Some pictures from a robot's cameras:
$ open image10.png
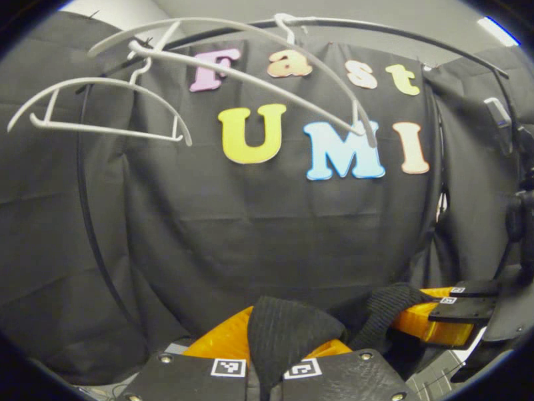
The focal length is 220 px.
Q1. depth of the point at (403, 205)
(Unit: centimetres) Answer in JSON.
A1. {"answer_cm": 37.6}

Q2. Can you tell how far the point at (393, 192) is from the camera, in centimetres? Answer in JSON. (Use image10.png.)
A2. {"answer_cm": 37.7}

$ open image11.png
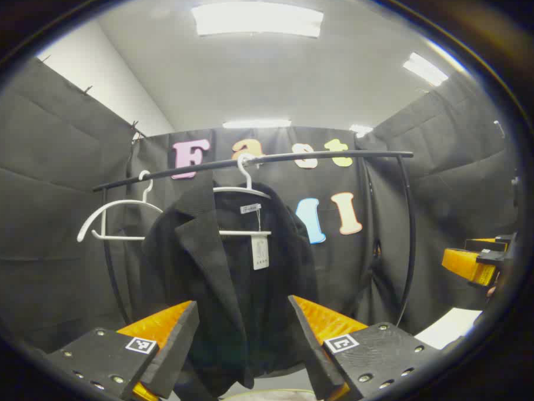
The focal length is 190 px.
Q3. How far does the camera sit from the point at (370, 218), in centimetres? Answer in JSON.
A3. {"answer_cm": 100.2}

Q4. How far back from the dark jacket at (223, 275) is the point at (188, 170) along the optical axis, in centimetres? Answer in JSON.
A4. {"answer_cm": 18.7}

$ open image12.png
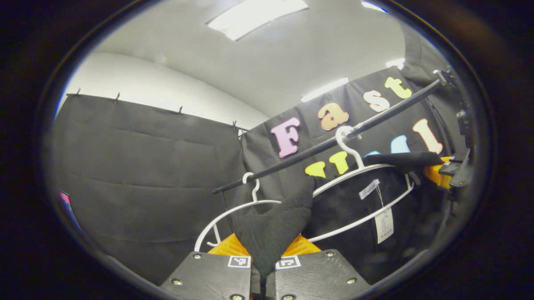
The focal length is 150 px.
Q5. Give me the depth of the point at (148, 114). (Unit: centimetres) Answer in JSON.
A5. {"answer_cm": 80.9}

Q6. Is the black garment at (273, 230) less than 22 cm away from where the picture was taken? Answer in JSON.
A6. {"answer": true}

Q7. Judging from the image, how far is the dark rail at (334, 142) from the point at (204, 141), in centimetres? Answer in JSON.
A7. {"answer_cm": 109.4}

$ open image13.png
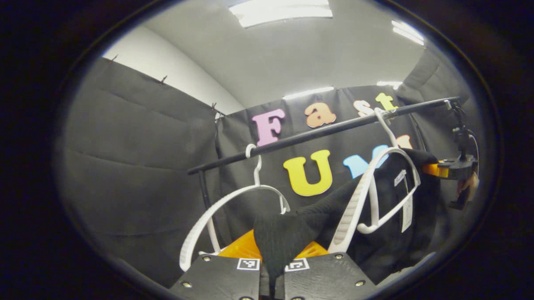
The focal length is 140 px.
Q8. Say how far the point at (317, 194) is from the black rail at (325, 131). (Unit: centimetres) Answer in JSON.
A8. {"answer_cm": 69.3}

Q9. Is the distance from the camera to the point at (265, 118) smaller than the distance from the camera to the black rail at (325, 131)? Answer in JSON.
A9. {"answer": false}

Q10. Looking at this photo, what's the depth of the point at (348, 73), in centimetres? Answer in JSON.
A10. {"answer_cm": 197.1}

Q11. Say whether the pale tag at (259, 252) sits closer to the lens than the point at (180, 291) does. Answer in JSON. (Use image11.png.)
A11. {"answer": false}

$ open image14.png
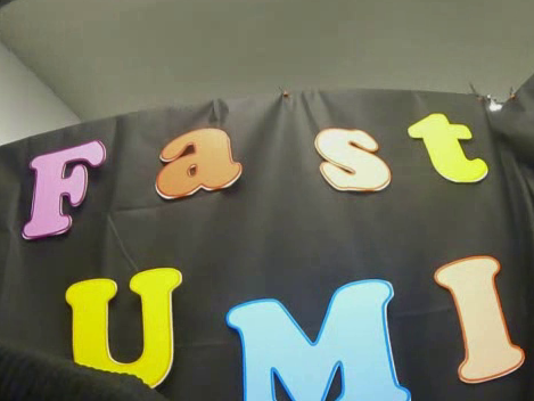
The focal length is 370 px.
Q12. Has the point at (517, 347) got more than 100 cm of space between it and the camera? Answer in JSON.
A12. {"answer": false}

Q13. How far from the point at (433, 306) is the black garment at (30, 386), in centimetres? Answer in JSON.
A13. {"answer_cm": 70.2}

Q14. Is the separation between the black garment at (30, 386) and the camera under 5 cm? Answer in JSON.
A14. {"answer": false}

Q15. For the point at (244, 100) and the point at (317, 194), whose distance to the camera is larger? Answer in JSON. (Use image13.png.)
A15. {"answer": "point at (244, 100)"}

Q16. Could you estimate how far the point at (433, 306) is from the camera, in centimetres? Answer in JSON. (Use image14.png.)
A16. {"answer_cm": 64.0}

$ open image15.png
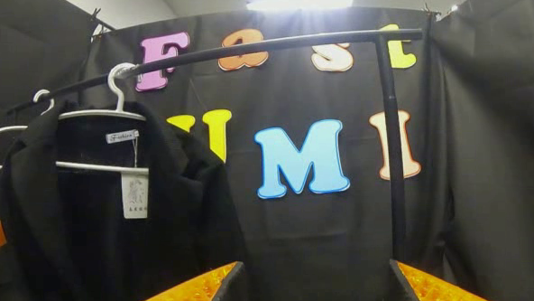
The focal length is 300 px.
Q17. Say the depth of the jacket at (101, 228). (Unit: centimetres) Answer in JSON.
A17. {"answer_cm": 41.2}

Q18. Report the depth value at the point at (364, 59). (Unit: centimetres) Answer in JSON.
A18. {"answer_cm": 112.4}

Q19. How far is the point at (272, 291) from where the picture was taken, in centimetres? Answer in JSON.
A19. {"answer_cm": 90.5}

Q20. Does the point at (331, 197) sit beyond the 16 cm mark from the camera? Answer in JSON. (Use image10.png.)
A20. {"answer": true}

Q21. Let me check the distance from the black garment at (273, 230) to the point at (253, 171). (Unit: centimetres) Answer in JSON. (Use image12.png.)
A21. {"answer_cm": 110.4}

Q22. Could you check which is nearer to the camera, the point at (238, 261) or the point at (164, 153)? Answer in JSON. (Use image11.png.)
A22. {"answer": "point at (238, 261)"}

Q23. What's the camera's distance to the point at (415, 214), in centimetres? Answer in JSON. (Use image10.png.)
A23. {"answer_cm": 37.4}

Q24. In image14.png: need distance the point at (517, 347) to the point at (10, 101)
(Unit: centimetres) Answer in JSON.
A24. {"answer_cm": 279.2}

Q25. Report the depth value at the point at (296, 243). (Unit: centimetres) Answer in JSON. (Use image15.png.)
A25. {"answer_cm": 95.5}

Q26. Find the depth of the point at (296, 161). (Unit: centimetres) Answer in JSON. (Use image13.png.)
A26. {"answer_cm": 92.0}

